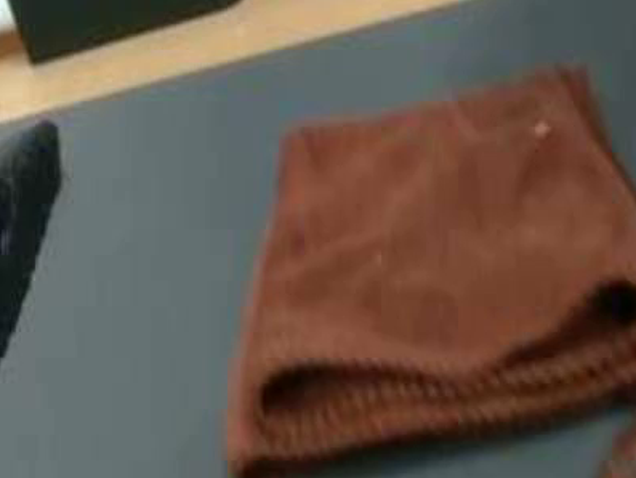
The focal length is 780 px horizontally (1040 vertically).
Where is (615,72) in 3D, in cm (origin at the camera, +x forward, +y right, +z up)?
(36.8, 14.2, 6.0)

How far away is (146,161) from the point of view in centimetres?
45.7

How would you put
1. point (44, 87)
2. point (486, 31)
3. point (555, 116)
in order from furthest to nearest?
point (44, 87), point (486, 31), point (555, 116)

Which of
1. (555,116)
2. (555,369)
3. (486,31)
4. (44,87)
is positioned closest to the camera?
(555,369)

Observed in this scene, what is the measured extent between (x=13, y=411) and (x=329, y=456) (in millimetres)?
134

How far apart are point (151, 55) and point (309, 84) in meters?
0.231

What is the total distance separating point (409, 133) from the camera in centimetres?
35.1

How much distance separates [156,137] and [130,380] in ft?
0.704

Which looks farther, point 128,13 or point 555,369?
point 128,13

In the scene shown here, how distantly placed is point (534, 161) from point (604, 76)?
99 millimetres

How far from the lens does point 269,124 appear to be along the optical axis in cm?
44.3

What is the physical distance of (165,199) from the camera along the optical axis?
0.402 meters

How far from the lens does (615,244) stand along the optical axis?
0.235 meters

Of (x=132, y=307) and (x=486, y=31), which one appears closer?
(x=132, y=307)

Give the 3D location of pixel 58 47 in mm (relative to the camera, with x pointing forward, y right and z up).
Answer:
(743, -253, 140)

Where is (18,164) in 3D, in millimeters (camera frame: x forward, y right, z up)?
(109, -42, 8)

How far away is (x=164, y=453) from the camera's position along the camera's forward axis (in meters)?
0.252

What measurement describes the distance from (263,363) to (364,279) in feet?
0.169

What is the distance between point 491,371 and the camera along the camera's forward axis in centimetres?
21.9

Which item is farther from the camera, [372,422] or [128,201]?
[128,201]

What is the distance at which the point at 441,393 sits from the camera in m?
0.217

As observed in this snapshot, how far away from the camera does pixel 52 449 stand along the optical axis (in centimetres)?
27.1

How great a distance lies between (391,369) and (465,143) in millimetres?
128
